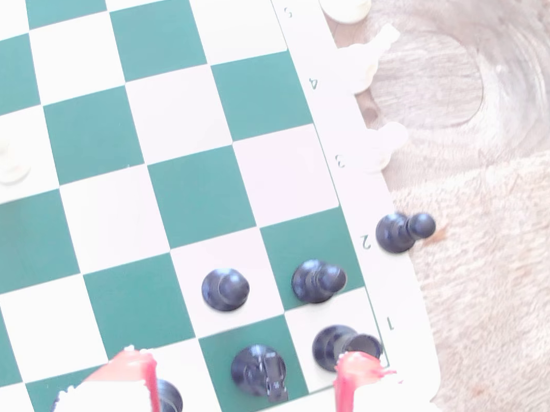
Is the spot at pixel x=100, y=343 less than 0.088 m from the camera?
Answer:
no
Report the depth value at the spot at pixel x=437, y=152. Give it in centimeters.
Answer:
The spot at pixel x=437, y=152 sits about 25.3 cm away.
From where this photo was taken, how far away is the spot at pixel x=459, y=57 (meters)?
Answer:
Looks like 0.257 m.
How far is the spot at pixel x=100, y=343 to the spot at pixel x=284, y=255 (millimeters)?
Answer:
Around 73 mm, point to point.
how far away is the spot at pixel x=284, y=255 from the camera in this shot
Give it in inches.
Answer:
It's 9.0 in away.
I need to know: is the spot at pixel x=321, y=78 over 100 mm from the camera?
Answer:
yes
